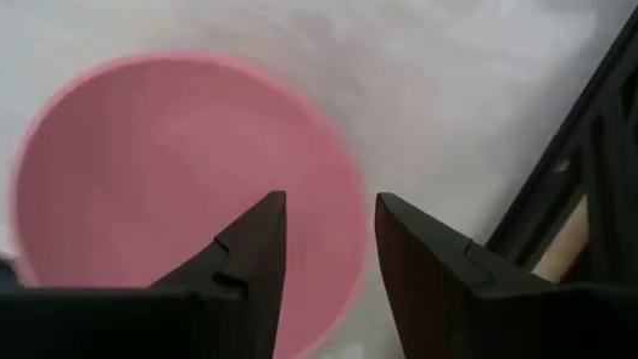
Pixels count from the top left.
Question: What advance is still needed to bring the fingertips level with the rail at pixel (616, 129) (cm)? Answer in JSON.
Answer: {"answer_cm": 10.0}

Question: Which way must you shift to be aligned with the rail at pixel (616, 129): left or right? Answer in JSON.
Answer: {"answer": "right"}

